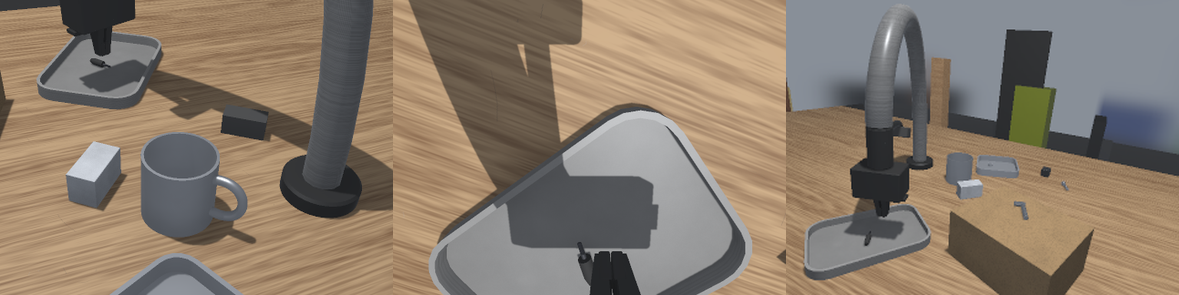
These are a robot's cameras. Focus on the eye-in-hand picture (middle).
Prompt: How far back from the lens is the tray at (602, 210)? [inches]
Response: It's 7.3 in away.

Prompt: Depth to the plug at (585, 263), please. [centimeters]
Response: Close to 18.7 cm.

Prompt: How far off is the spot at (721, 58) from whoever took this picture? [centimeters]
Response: The camera is 15.8 cm from the spot at (721, 58).

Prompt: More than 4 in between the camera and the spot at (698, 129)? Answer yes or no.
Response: yes

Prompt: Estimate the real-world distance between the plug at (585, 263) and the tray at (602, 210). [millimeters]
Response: The distance is about 41 mm.

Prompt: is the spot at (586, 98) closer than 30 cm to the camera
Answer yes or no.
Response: yes

